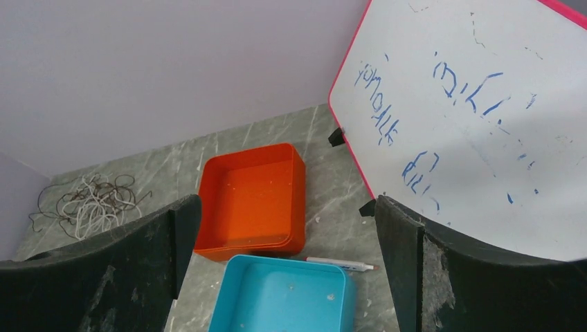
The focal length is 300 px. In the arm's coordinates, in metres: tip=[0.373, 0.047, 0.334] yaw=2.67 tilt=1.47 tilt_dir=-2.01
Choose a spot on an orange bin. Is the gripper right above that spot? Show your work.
Orange bin: at (251, 194)
Spot straight below the gripper: (373, 306)
Error right in the image ≈ -0.198 m
Error up in the image ≈ 0.204 m
Image right, in the arm's axes = (cos(yaw), sin(yaw)) = (cos(2.67), sin(2.67)) = (-0.891, 0.454)
Image up, in the arm's axes = (-sin(yaw), cos(yaw)) = (-0.454, -0.891)
Move = error right × image right + error up × image up = -0.198 × (-0.891, 0.454) + 0.204 × (-0.454, -0.891) = (0.084, -0.272) m
New position = tip + move = (0.373, 0.047) + (0.084, -0.272) = (0.457, -0.225) m
Distance to move = √(0.084² + (-0.272)²) = 0.285 m
Lined up (within 0.02 m)? 0.285 ≥ 0.02, so no
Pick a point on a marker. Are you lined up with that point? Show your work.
Marker: at (351, 264)
Spot straight below the gripper: (373, 306)
Error right in the image ≈ -0.024 m
Error up in the image ≈ 0.055 m
Image right, in the arm's axes = (cos(yaw), sin(yaw)) = (cos(2.67), sin(2.67)) = (-0.891, 0.454)
Image up, in the arm's axes = (-sin(yaw), cos(yaw)) = (-0.454, -0.891)
Move = error right × image right + error up × image up = -0.024 × (-0.891, 0.454) + 0.055 × (-0.454, -0.891) = (-0.004, -0.060) m
New position = tip + move = (0.373, 0.047) + (-0.004, -0.060) = (0.369, -0.013) m
Distance to move = √((-0.004)² + (-0.060)²) = 0.060 m
Lined up (within 0.02 m)? 0.060 ≥ 0.02, so no
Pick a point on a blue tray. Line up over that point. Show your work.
Blue tray: at (282, 295)
Spot straight below the gripper: (373, 306)
Error right in the image ≈ -0.133 m
Error up in the image ≈ 0.022 m
Image right, in the arm's axes = (cos(yaw), sin(yaw)) = (cos(2.67), sin(2.67)) = (-0.891, 0.454)
Image up, in the arm's axes = (-sin(yaw), cos(yaw)) = (-0.454, -0.891)
Move = error right × image right + error up × image up = -0.133 × (-0.891, 0.454) + 0.022 × (-0.454, -0.891) = (0.109, -0.080) m
New position = tip + move = (0.373, 0.047) + (0.109, -0.080) = (0.482, -0.033) m
Distance to move = √(0.109² + (-0.080)²) = 0.135 m
Lined up already (within 0.02 m)? 0.135 ≥ 0.02, so no
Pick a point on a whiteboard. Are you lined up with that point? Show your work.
Whiteboard: at (457, 102)
Spot straight below the gripper: (373, 306)
Error right in the image ≈ 0.134 m
Error up in the image ≈ 0.163 m
Image right, in the arm's axes = (cos(yaw), sin(yaw)) = (cos(2.67), sin(2.67)) = (-0.891, 0.454)
Image up, in the arm's axes = (-sin(yaw), cos(yaw)) = (-0.454, -0.891)
Move = error right × image right + error up × image up = 0.134 × (-0.891, 0.454) + 0.163 × (-0.454, -0.891) = (-0.193, -0.084) m
New position = tip + move = (0.373, 0.047) + (-0.193, -0.084) = (0.180, -0.037) m
Distance to move = √((-0.193)² + (-0.084)²) = 0.210 m
Lined up (within 0.02 m)? 0.210 ≥ 0.02, so no
